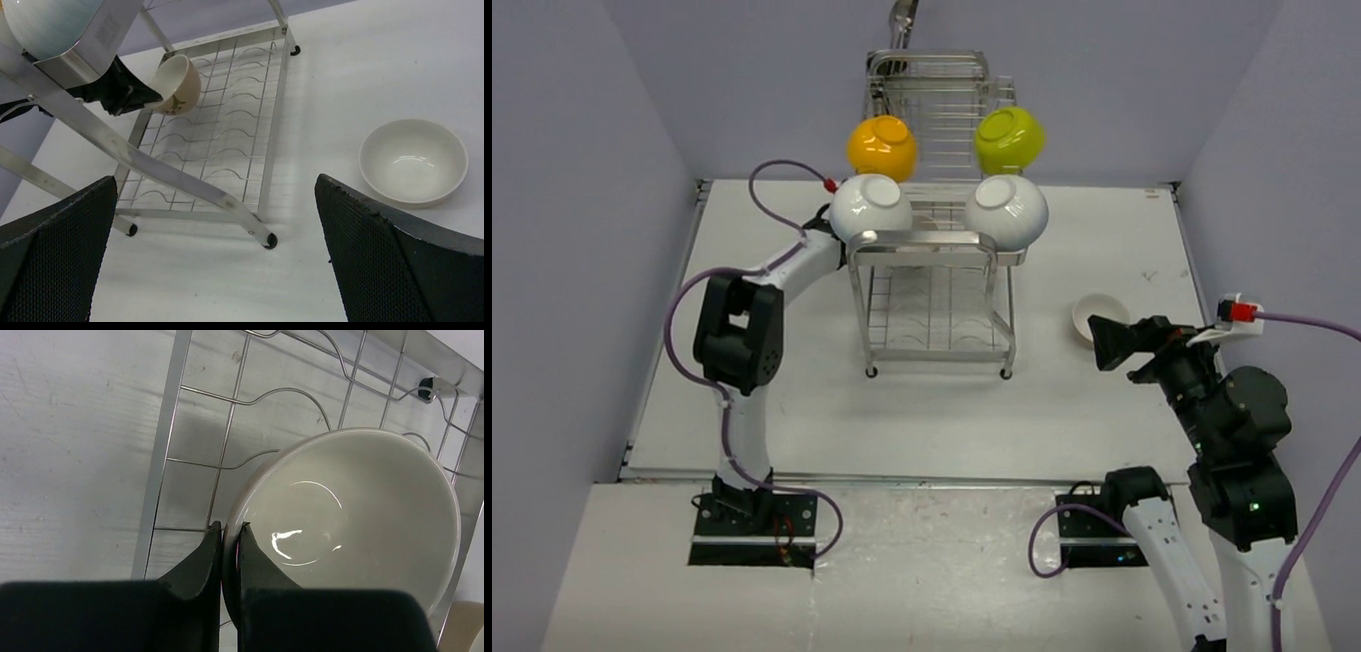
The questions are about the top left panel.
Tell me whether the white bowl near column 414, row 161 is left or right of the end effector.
right
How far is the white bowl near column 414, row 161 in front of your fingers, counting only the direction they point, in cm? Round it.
17
